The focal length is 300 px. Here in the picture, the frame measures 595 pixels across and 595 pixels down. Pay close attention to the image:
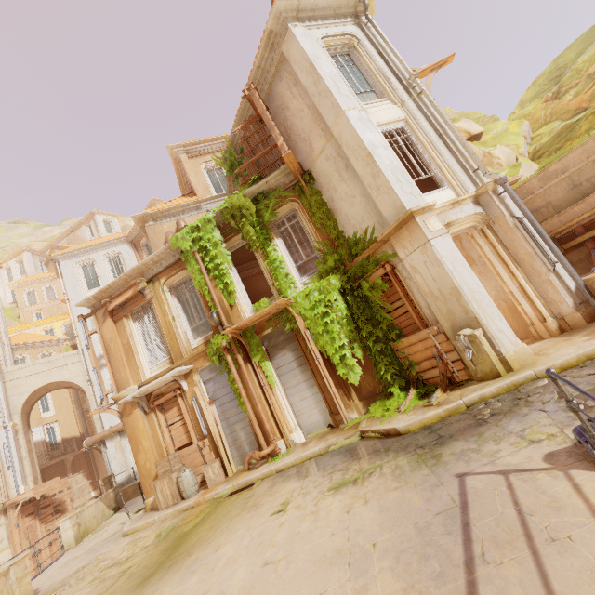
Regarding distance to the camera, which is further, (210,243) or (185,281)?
(185,281)

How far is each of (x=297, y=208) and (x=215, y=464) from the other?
962 cm

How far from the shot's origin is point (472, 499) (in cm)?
347

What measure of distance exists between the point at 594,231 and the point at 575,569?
966cm

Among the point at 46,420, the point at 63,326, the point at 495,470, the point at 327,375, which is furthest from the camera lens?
the point at 63,326

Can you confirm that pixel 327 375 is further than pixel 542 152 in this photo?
No

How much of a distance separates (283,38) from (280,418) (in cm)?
1303

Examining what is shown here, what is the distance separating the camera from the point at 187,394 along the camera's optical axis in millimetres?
11617

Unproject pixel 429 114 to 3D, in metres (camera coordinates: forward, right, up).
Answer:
(9.59, 4.27, 5.89)

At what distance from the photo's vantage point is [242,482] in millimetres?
8789

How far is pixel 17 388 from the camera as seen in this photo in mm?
21797

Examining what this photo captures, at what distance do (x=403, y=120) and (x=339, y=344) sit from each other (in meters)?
7.66

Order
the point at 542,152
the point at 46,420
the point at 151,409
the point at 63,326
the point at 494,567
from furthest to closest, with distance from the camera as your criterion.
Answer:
the point at 63,326 > the point at 46,420 > the point at 542,152 > the point at 151,409 > the point at 494,567

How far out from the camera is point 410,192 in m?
8.30

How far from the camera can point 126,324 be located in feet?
42.6

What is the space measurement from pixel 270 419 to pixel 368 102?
11166 millimetres

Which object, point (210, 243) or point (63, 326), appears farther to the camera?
point (63, 326)

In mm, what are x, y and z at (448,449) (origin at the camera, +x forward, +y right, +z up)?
(4973, 2525, -2541)

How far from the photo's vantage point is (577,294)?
7848 mm

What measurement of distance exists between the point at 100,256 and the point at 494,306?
30.6m

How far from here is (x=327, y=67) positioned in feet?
31.3

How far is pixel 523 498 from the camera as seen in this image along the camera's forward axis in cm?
310

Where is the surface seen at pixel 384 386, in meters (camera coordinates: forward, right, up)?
(9.50, 2.78, -2.84)
